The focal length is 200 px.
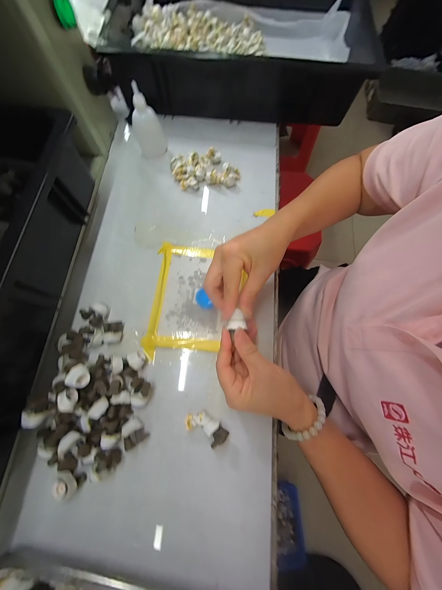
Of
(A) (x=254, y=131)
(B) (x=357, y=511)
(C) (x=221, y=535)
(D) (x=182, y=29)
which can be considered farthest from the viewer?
(D) (x=182, y=29)

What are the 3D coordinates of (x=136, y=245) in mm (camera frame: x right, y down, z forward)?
(-130, -77, 312)

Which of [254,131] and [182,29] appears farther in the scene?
[182,29]

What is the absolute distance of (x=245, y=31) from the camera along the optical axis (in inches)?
17.48

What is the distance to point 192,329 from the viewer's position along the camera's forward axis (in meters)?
0.27

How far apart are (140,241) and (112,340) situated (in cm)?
15.3

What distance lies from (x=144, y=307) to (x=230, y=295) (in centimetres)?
14.2

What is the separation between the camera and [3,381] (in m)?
0.23

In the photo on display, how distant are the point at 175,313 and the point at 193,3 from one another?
665mm

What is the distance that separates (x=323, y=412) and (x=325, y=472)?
0.191ft

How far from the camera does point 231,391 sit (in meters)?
0.20

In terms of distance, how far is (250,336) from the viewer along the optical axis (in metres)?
0.24

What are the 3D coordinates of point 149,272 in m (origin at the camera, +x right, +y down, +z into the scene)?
(-0.107, -0.034, 0.303)

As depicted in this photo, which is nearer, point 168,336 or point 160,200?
point 168,336

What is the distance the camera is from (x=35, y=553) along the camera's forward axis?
0.20m

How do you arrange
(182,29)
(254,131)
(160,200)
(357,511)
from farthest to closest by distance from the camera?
(182,29)
(254,131)
(160,200)
(357,511)

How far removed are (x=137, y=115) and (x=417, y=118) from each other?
2344mm

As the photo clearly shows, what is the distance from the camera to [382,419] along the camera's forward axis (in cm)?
19.6

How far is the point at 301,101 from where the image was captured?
0.38 meters

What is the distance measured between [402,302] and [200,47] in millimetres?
623

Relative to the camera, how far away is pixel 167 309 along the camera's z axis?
28.0 cm

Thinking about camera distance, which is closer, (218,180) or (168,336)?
(168,336)

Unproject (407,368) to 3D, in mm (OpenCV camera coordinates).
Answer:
(167, 66, 181)
